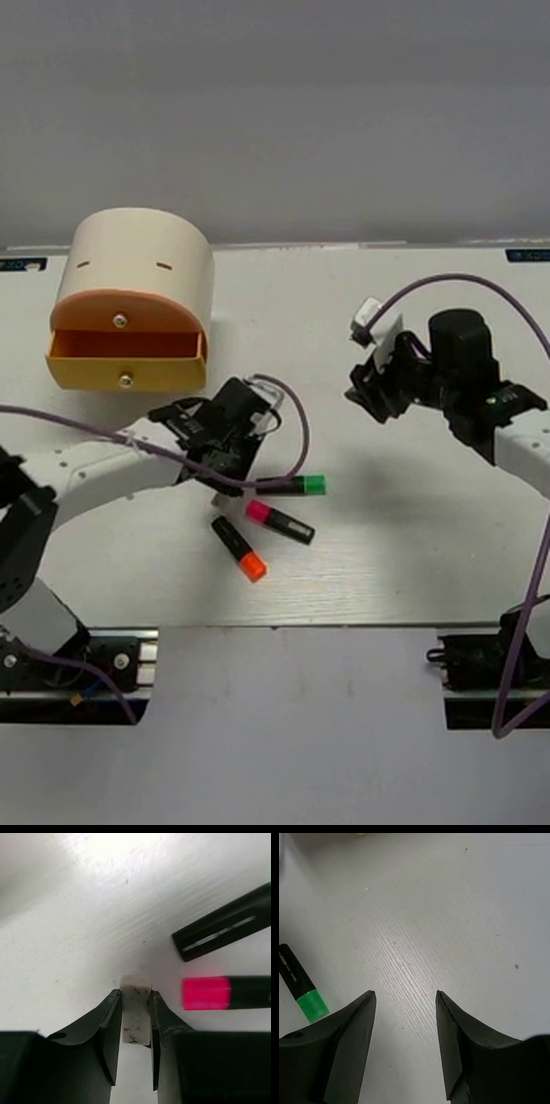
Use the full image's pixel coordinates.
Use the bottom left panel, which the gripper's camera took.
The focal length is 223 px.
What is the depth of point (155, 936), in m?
0.17
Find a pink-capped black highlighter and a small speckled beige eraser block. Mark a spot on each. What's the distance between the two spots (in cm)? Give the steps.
Pink-capped black highlighter: pixel (249, 992), depth ~ 16.6 cm
Small speckled beige eraser block: pixel (136, 1013), depth ~ 15.4 cm
Gap across the image ~ 8.6 cm
Depth gap = 16.6 - 15.4 = 1.2 cm
Straight-line distance = sqrt(gap across the image**2 + depth gap**2) = sqrt(8.6**2 + 1.2**2) = 8.7 cm
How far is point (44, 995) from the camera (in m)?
0.19
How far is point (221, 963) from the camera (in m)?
0.17
